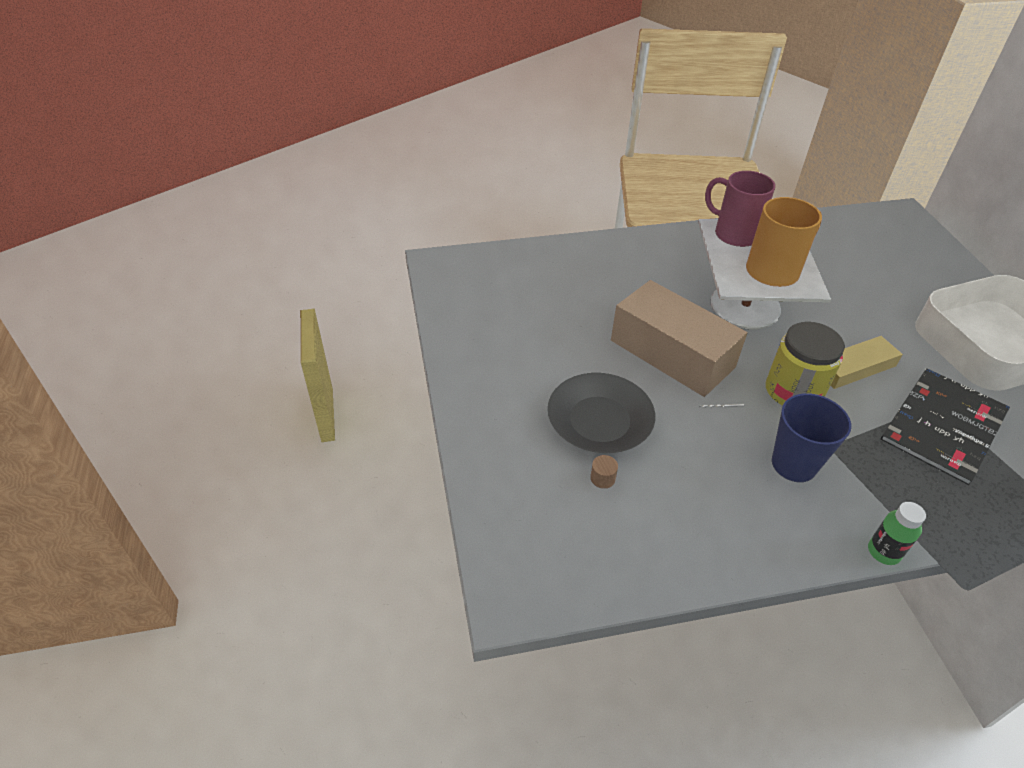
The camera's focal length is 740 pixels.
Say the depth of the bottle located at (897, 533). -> 90.8 cm.
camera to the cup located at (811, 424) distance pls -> 104.3 cm.
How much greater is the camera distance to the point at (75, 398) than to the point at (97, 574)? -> 70.0 cm.
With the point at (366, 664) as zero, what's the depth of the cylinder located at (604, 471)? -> -69.4 cm.
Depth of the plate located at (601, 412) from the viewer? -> 111.5 cm.
